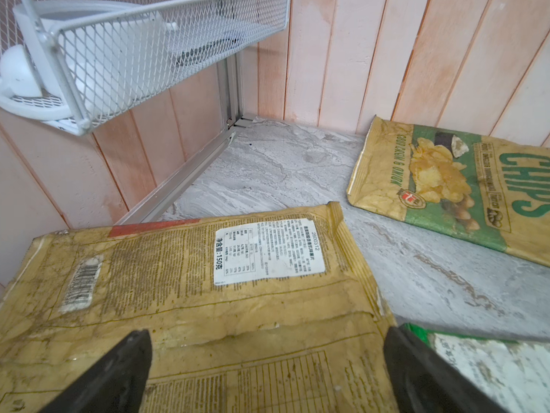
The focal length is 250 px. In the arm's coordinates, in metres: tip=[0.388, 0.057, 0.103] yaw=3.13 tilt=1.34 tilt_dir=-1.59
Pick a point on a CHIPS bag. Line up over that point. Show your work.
CHIPS bag: at (539, 203)
Spot straight below the gripper: (268, 396)
Offset right in the picture ≈ 0.286 m
Offset up in the picture ≈ 0.153 m
Picture right, in the arm's axes = (cos(yaw), sin(yaw)) = (cos(3.13), sin(3.13)) = (-1.000, 0.012)
Picture up, in the arm's axes = (-sin(yaw), cos(yaw)) = (-0.012, -1.000)
Move = offset right × picture right + offset up × picture up = 0.286 × (-1.000, 0.012) + 0.153 × (-0.012, -1.000) = (-0.288, -0.150) m
Target = tip + move = (0.388, 0.057) + (-0.288, -0.150) = (0.100, -0.093) m
Distance to move = √((-0.288)² + (-0.150)²) = 0.325 m
Lined up to begin with (within 0.02 m)? 0.325 ≥ 0.02, so no
